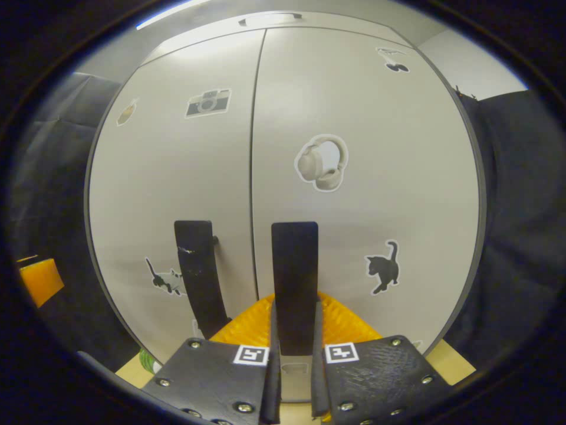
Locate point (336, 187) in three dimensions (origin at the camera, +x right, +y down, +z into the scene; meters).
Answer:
(0.040, -0.022, 0.138)

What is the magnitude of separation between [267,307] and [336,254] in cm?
7.0

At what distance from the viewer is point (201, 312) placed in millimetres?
114

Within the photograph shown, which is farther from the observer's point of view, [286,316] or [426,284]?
[426,284]

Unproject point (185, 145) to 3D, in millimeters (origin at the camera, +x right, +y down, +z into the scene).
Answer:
(-89, -69, 145)

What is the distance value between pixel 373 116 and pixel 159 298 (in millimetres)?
297

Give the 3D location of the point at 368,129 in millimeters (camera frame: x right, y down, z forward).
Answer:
(72, -81, 134)

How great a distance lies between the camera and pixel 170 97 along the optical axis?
14.6 cm

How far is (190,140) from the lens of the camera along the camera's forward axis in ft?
0.474

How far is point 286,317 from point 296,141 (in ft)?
0.486

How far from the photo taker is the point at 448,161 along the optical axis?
12.8 centimetres

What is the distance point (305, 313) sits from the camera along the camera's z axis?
112 millimetres

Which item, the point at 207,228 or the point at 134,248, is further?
the point at 134,248

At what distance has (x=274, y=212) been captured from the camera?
141 millimetres

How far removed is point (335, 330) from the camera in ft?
0.270

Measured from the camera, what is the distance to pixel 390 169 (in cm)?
13.4

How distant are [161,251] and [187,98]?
0.176 meters

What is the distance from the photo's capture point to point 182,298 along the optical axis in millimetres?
151

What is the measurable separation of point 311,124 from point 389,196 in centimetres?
9.2

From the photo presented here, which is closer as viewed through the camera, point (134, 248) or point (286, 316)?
point (286, 316)

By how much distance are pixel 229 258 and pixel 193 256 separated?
0.038 meters
